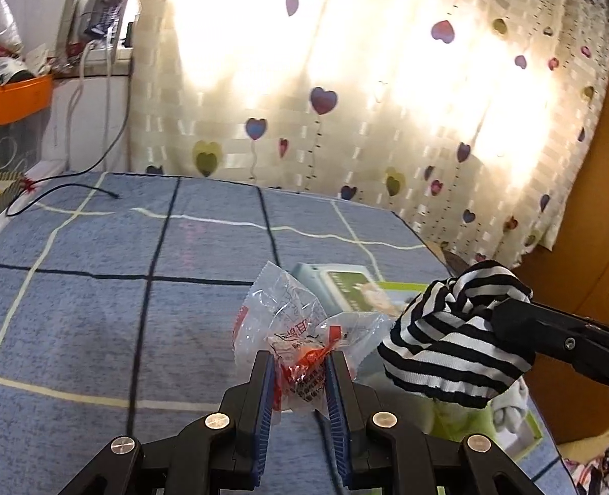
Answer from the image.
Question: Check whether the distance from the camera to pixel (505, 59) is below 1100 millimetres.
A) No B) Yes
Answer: B) Yes

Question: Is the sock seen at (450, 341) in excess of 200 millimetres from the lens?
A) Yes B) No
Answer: B) No

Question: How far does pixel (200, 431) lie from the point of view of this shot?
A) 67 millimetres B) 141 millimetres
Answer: A) 67 millimetres

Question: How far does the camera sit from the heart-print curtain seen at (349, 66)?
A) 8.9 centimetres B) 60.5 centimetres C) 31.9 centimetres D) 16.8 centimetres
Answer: B) 60.5 centimetres

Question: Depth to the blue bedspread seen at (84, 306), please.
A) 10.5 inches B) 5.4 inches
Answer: A) 10.5 inches

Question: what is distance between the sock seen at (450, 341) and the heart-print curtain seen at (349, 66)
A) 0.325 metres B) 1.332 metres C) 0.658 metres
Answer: C) 0.658 metres

